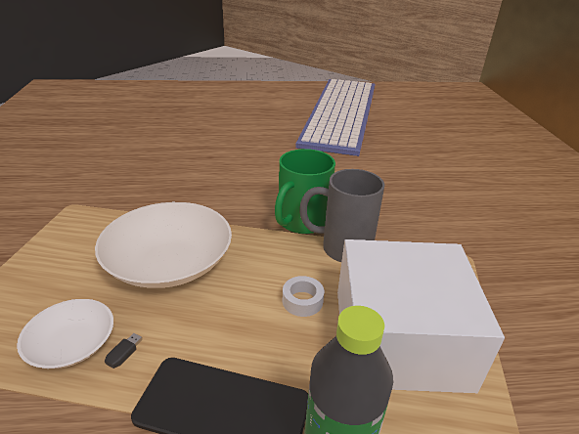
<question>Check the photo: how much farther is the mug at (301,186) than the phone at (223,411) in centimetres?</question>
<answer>around 19.9 cm</answer>
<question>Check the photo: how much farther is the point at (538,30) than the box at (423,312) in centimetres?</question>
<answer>around 62.9 cm</answer>
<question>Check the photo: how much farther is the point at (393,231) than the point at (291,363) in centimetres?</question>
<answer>around 20.6 cm</answer>
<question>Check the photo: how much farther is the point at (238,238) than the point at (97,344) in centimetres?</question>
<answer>around 17.1 cm</answer>
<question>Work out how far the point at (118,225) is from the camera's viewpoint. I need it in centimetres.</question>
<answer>around 59.4 cm</answer>
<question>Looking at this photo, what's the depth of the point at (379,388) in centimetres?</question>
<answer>around 28.9 cm</answer>
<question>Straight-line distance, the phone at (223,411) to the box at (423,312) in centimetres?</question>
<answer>around 21.0 cm</answer>
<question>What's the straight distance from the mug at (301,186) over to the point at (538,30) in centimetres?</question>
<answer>around 82.4 cm</answer>
